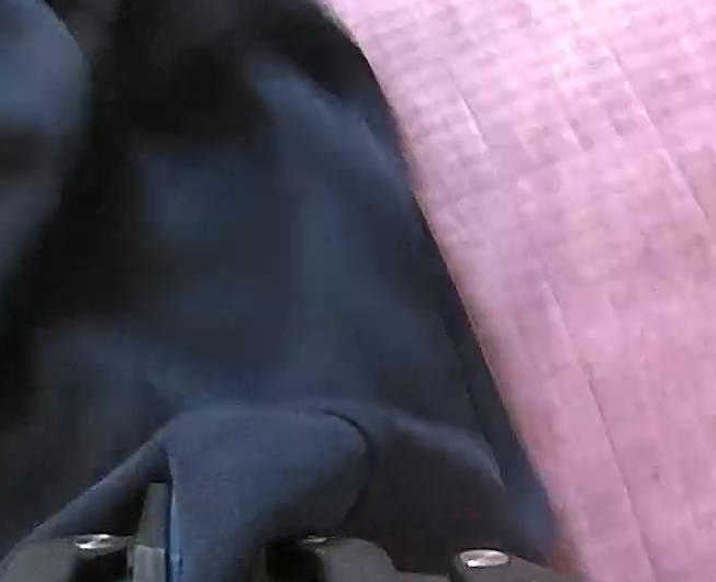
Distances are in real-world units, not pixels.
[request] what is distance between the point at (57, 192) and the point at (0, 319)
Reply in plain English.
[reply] Straight line: 61 millimeters.
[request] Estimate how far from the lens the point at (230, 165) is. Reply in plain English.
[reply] It's about 334 millimeters away.
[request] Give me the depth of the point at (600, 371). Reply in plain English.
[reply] Approximately 272 millimeters.
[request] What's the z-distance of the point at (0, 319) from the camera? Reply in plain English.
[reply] Roughly 329 millimeters.
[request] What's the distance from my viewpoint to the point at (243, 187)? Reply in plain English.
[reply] Roughly 328 millimeters.
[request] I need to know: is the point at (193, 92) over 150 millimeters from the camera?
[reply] Yes
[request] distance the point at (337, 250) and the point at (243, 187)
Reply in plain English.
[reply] That's roughly 55 millimeters.
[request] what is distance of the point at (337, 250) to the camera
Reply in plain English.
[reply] Approximately 300 millimeters.
